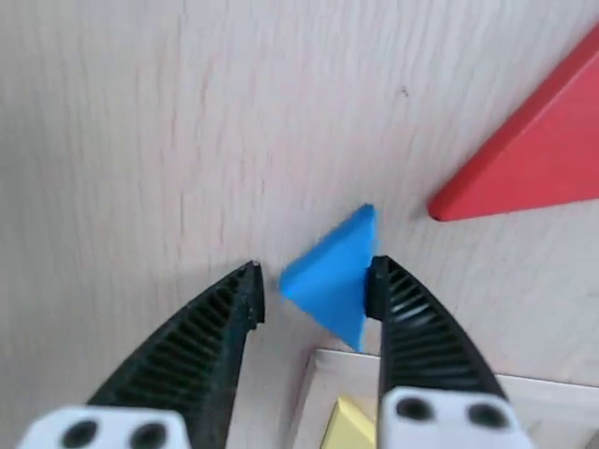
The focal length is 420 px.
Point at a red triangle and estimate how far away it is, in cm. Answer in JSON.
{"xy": [524, 168], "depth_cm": 10.4}
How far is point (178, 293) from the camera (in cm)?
12.7
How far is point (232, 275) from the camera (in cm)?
11.7
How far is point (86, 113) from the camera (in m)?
0.10
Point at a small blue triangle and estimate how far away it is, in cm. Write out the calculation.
Location: (329, 273)
Edge pixels: (287, 267), (366, 278)
Apparent size = sqrt((366 - 287)**2 + (278 - 267)**2) = 80 px
True size ~ 2.3 cm
Depth = focal length * true size / apparent size = 420 * 2.3 / 80 = 12.1 cm
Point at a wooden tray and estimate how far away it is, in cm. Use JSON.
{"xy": [352, 371], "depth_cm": 13.6}
